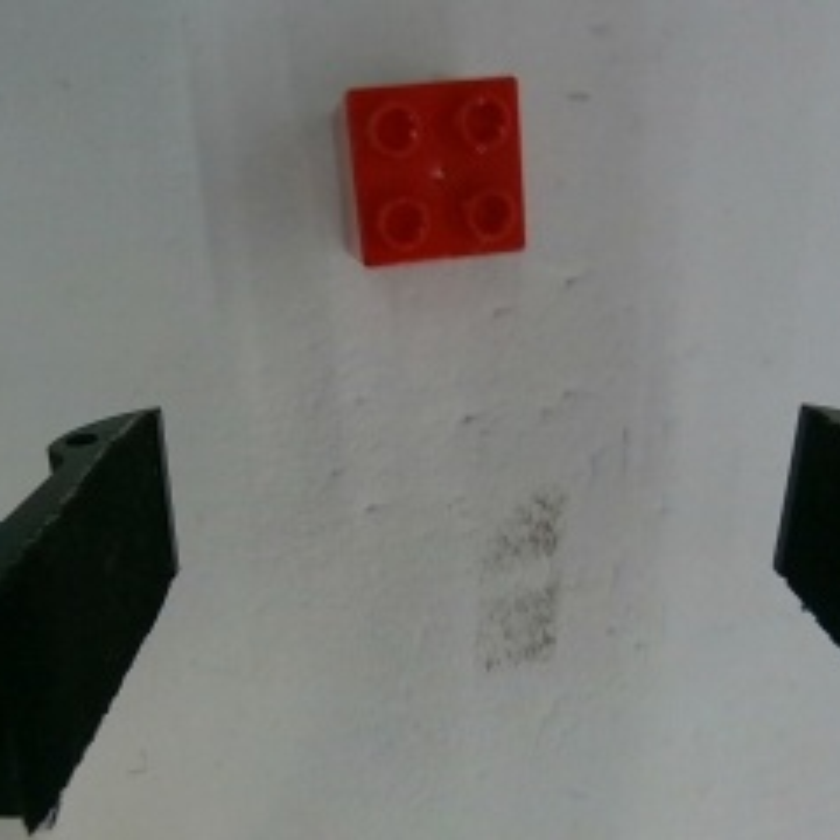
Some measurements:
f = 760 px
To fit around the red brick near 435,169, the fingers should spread 3.0 centimeters.
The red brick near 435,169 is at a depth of 13.8 centimeters.
